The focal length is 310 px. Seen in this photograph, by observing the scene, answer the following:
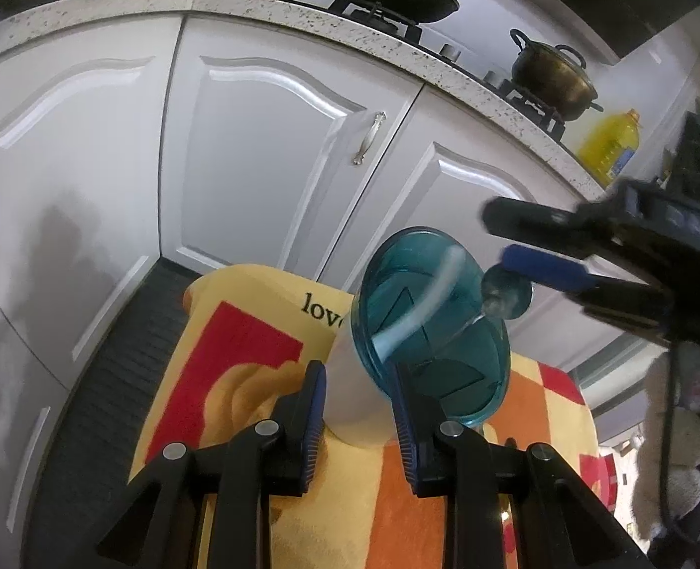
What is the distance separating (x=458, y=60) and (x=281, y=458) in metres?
1.112

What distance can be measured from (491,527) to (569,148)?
1.258 m

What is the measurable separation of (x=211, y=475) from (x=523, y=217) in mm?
147

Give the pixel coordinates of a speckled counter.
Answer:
(310, 18)

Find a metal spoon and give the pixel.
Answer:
[504,292]

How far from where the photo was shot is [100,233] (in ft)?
1.481

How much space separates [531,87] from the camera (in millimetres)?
532

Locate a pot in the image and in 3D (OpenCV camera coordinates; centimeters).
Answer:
[554, 73], at (47.4, -50.6, 47.2)

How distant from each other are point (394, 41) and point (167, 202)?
2.018 feet

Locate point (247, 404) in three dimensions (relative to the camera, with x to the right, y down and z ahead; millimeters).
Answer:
(-82, 94, 220)

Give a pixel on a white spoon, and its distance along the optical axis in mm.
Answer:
(420, 301), 221 mm

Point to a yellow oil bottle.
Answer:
(609, 142)

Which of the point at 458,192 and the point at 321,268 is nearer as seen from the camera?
the point at 458,192

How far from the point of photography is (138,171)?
0.498 metres

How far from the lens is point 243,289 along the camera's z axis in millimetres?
288

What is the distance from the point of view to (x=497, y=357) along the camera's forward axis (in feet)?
0.645

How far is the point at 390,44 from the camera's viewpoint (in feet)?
1.139

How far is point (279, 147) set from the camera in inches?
20.50

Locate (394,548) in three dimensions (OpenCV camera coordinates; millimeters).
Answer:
(35, 213, 178)

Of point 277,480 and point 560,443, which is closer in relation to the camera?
point 277,480

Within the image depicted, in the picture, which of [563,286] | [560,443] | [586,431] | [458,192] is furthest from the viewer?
[458,192]

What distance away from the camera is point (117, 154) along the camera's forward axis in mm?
403
